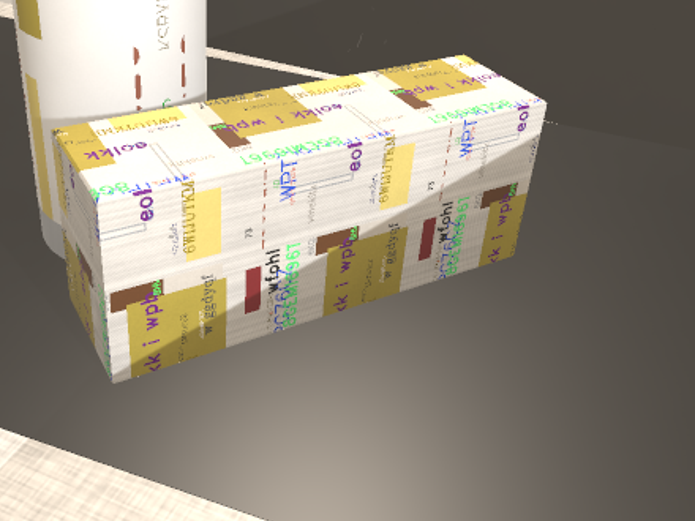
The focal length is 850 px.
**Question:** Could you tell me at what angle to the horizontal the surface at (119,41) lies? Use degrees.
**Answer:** 90

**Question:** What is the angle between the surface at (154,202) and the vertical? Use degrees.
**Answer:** 0

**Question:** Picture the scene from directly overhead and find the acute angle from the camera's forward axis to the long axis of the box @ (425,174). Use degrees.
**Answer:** 55

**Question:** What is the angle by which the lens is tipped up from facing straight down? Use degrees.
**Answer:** 54

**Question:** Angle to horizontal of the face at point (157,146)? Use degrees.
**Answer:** 0

